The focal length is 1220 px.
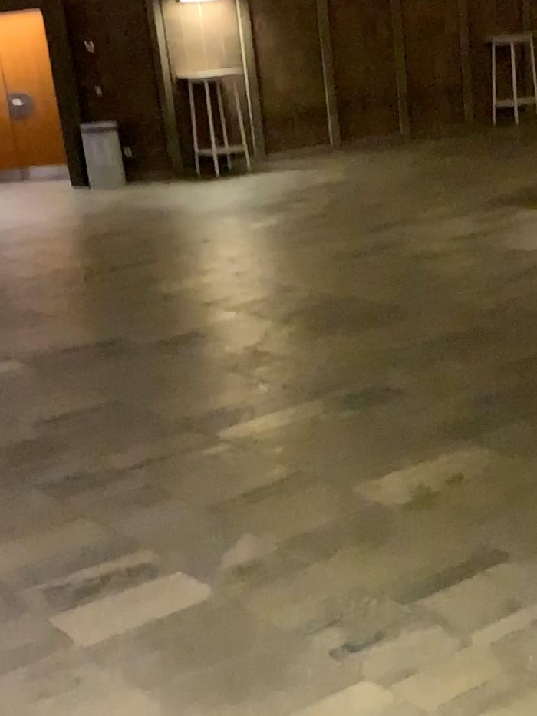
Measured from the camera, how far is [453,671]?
9.99 feet

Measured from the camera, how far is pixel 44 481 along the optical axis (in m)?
4.80

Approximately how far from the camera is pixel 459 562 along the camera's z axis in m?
3.66

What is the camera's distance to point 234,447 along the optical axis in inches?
194

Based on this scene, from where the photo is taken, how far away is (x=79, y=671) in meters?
3.27

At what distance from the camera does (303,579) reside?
145 inches

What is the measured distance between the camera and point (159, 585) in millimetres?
3764
